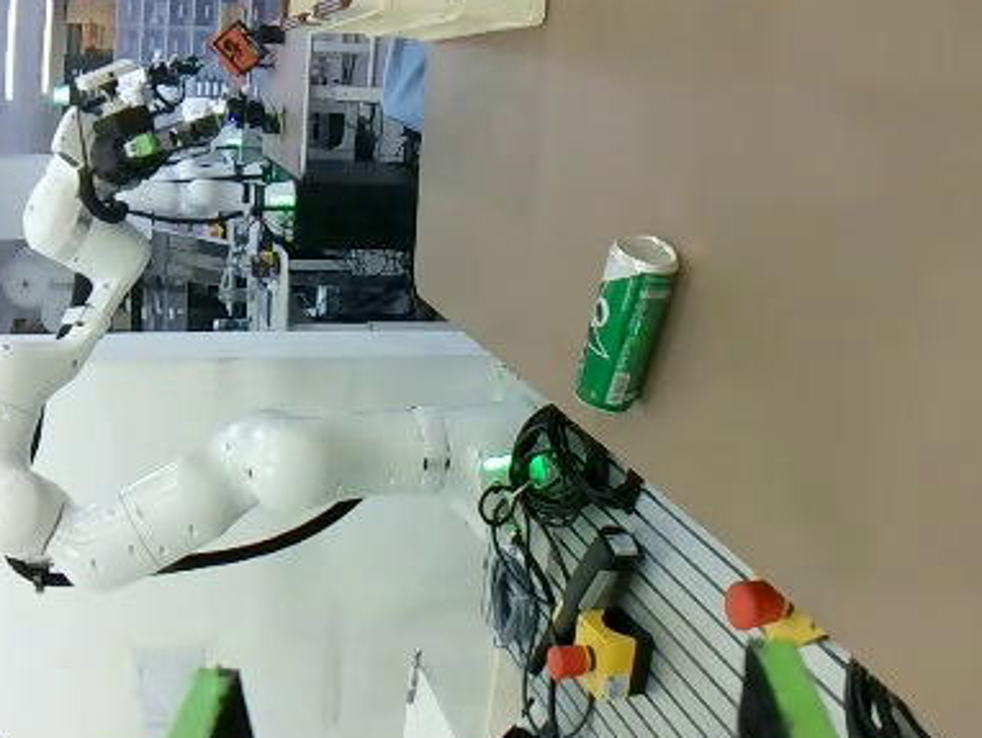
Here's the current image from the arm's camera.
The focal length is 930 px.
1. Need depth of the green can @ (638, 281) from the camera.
Roughly 0.663 metres.
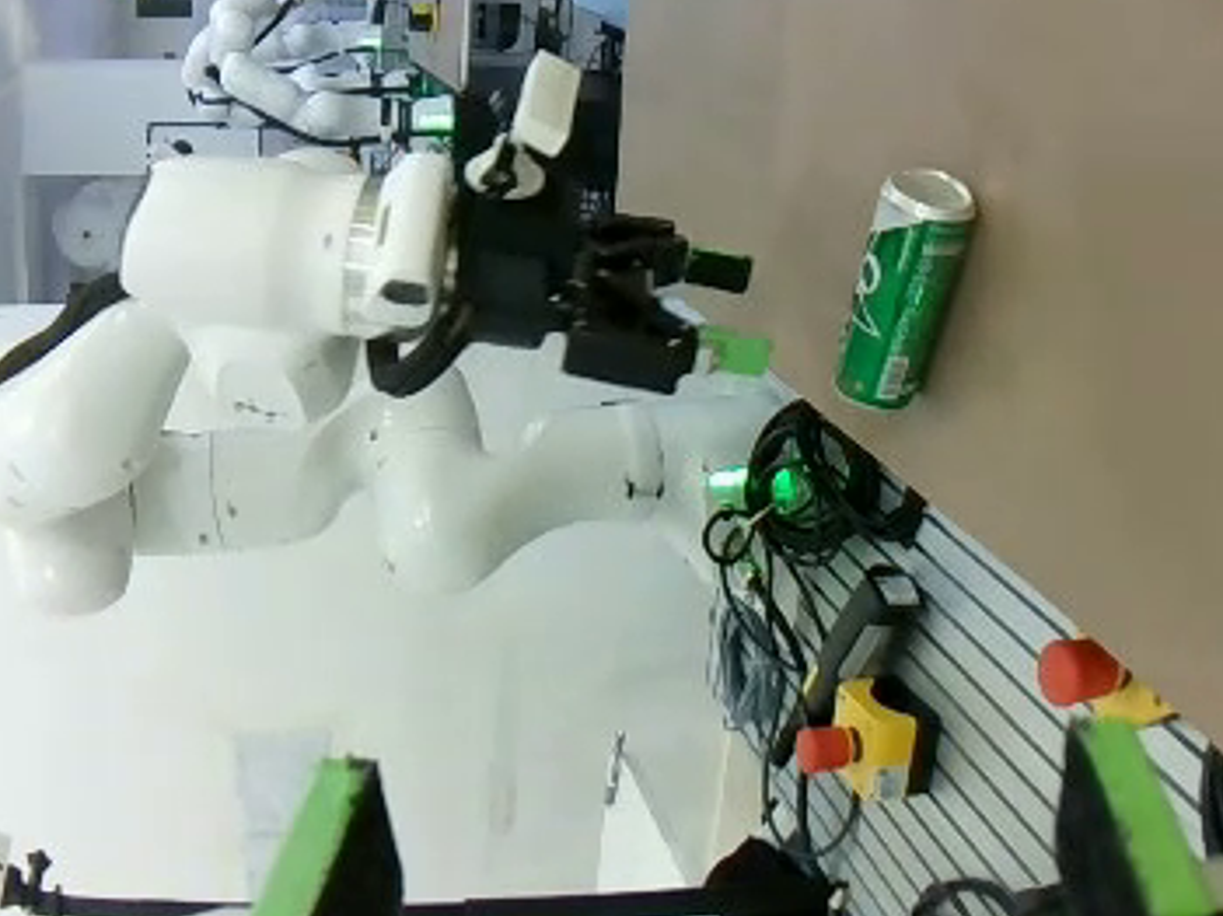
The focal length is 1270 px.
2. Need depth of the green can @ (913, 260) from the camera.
Roughly 0.670 metres.
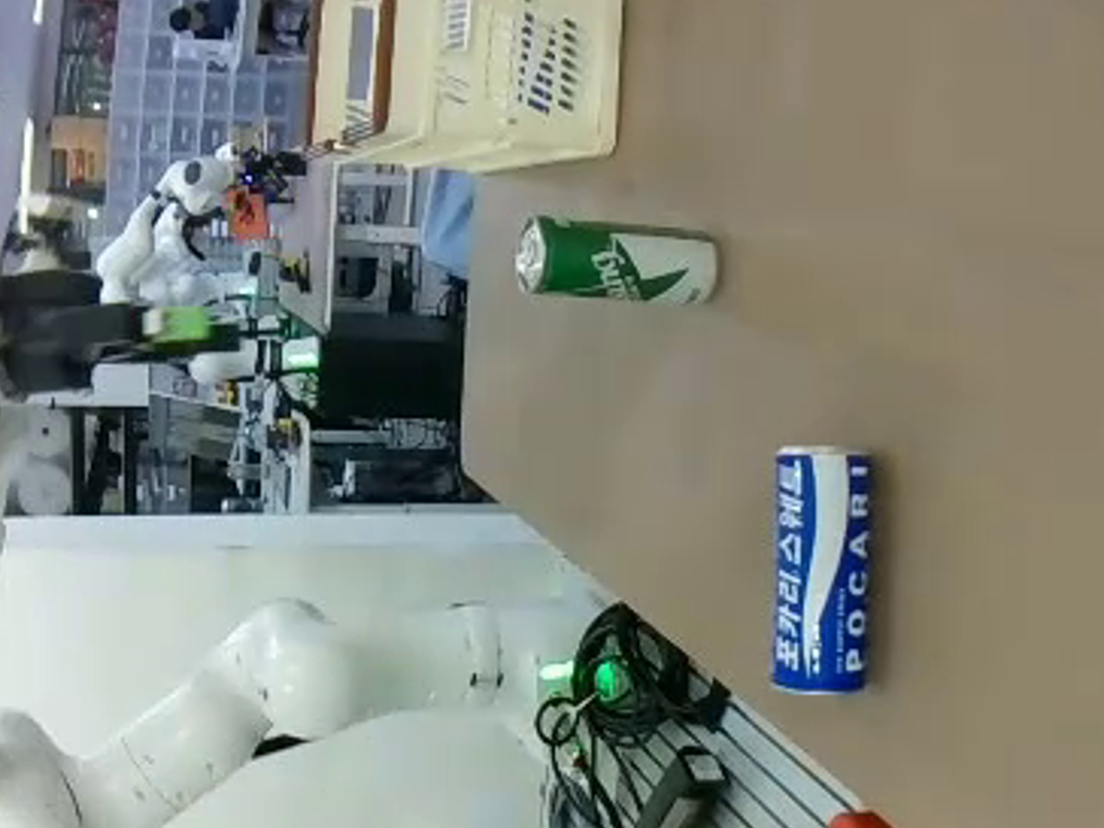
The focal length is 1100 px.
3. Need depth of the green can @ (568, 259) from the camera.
Roughly 0.712 metres.
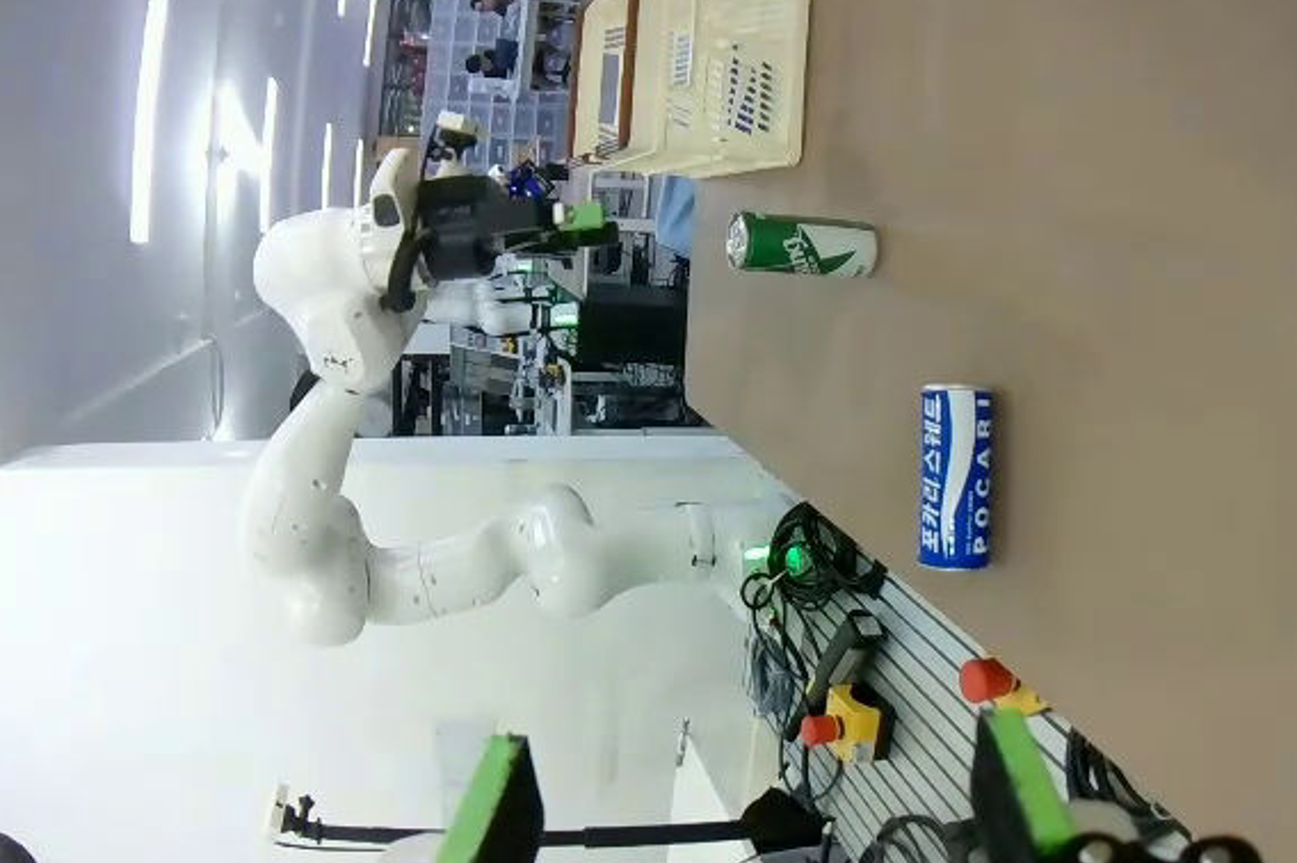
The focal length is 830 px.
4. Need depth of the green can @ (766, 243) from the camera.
Roughly 0.710 metres.
